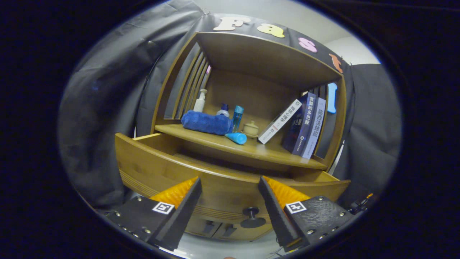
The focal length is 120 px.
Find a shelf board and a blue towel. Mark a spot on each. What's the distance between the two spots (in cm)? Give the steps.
Shelf board: at (285, 158), depth ≈ 29.0 cm
Blue towel: at (198, 121), depth ≈ 34.5 cm
Offset across the image ≈ 27.2 cm
Depth offset = 34.5 - 29.0 = 5.5 cm
Total distance = sqrt(offset across the image^2 + depth offset^2) = sqrt(27.2^2 + 5.5^2) = 27.8 cm
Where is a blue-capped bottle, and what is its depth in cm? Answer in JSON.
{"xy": [238, 109], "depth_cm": 50.4}
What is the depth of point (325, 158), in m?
0.298
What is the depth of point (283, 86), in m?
0.567
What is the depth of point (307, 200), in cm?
6.8
